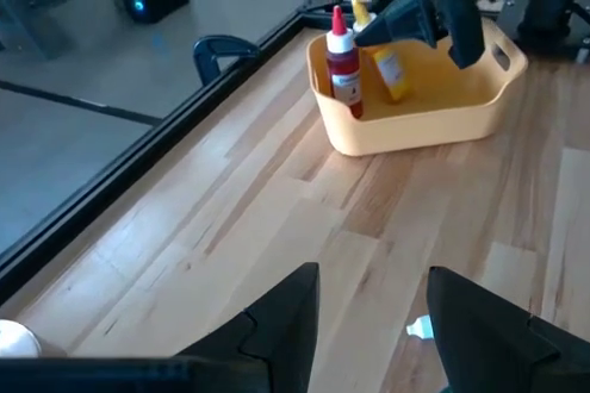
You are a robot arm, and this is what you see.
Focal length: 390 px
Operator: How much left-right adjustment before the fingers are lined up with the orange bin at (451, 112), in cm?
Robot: 9.0 cm right
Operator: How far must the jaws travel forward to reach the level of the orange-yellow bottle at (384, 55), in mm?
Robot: 372 mm
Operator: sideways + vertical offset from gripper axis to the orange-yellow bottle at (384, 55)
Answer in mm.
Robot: 32 mm right; 79 mm up
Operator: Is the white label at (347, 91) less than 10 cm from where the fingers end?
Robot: nope
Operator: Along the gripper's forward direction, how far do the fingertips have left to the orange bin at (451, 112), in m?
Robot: 0.286 m
